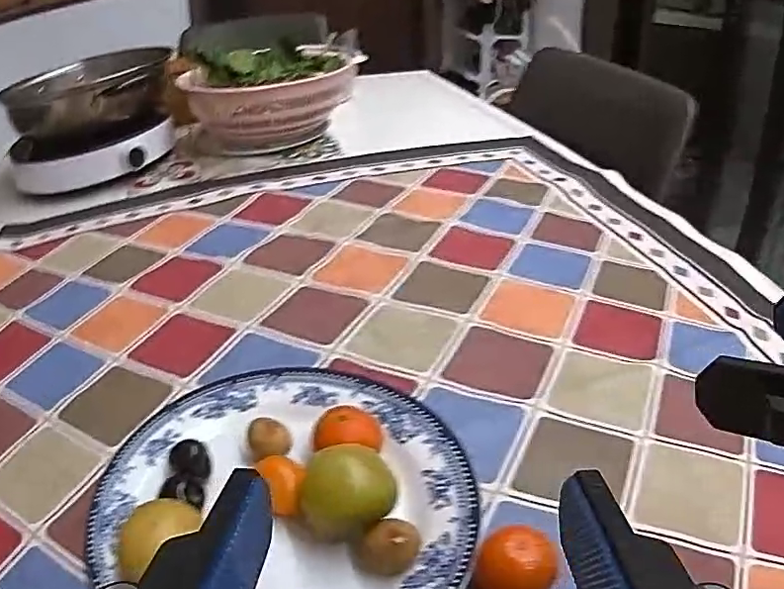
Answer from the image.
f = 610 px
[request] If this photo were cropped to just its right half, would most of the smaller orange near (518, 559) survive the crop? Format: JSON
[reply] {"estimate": "yes"}
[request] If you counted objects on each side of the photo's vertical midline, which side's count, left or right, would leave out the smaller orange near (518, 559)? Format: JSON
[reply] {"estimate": "left"}
